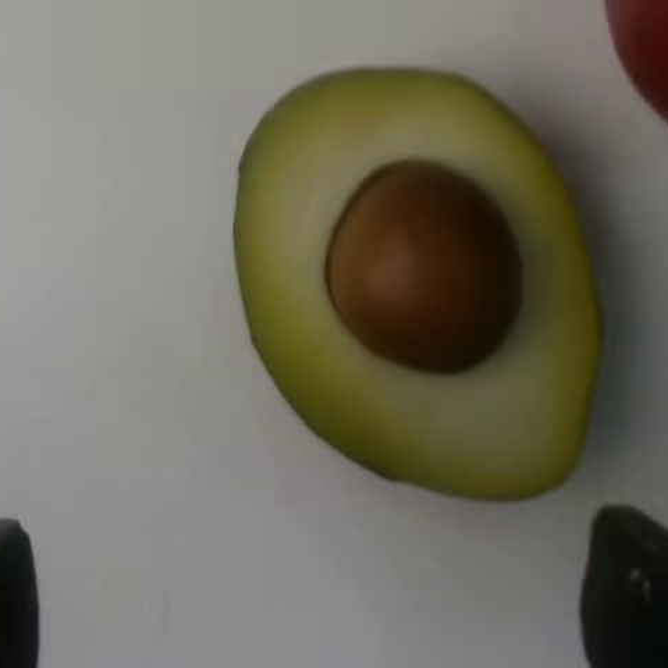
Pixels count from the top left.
Starting at the middle of the photo, does the path to the red apple head away from or towards the right border?
a. towards
b. away from
Answer:
a
If the halved avocado is nudged a bit to the left in the camera view, does the horizontal gap between it and the red apple shrink?
a. yes
b. no
Answer:
b
